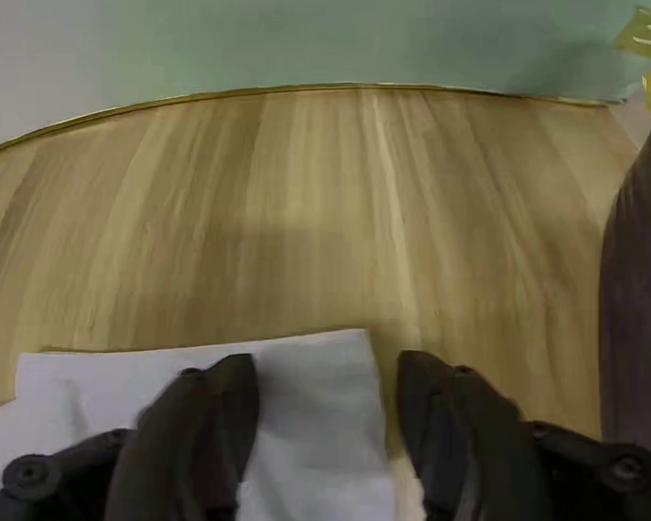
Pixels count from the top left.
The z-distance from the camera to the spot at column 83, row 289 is 0.129 m.
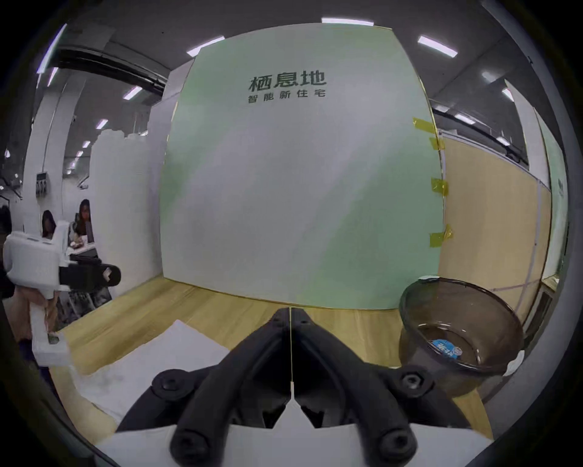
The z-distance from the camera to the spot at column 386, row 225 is 0.494 m.
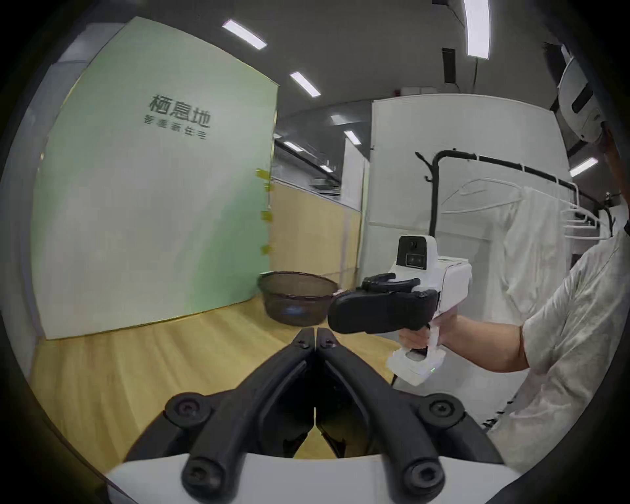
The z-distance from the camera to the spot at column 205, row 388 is 0.317 m.
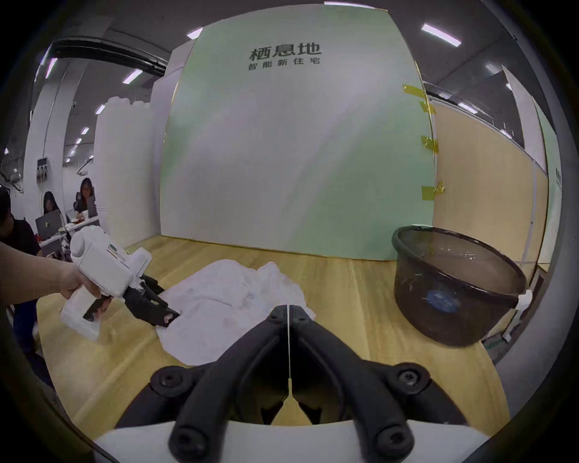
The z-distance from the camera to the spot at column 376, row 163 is 0.486 m.
